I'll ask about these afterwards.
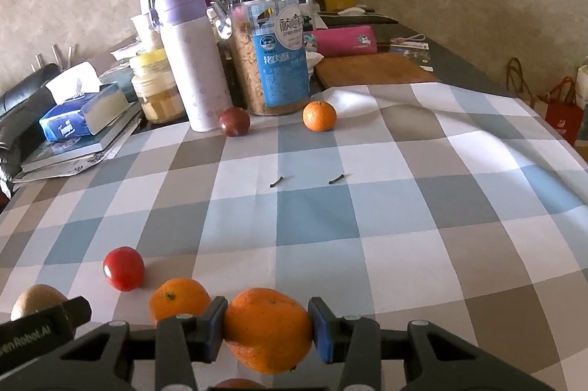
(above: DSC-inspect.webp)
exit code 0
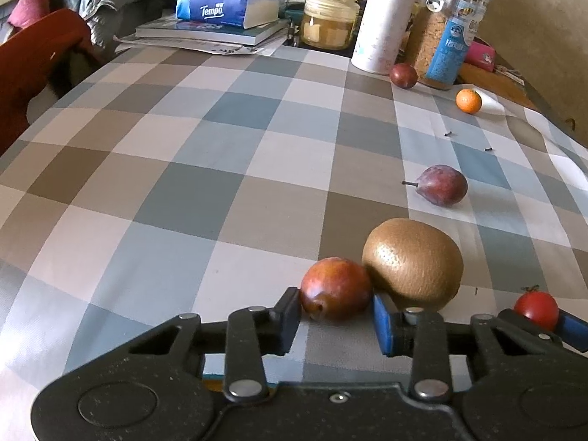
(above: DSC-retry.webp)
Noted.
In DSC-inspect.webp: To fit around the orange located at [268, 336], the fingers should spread 37 mm.
